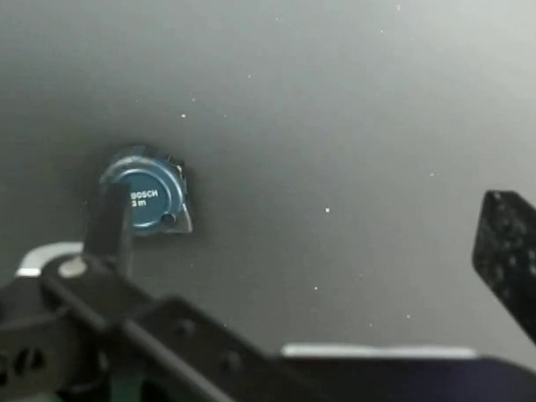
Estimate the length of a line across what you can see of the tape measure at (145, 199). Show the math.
Actual size ≈ 6.0 cm
Endpoints: (139, 146), (149, 234)
Size in pixels = √((149 - 139)² + (234 - 146)²) = 89 px
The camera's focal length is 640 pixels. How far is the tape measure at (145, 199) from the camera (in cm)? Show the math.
Depth = focal length × actual size / size in pixels = 640 × 6.0 / 89 = 43.1 cm
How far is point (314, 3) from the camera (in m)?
0.43
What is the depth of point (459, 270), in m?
0.46
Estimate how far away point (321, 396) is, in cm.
7.6
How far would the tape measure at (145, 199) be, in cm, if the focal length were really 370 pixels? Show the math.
Depth = focal length × actual size / size in pixels = 370 × 6.0 / 89 = 24.9 cm
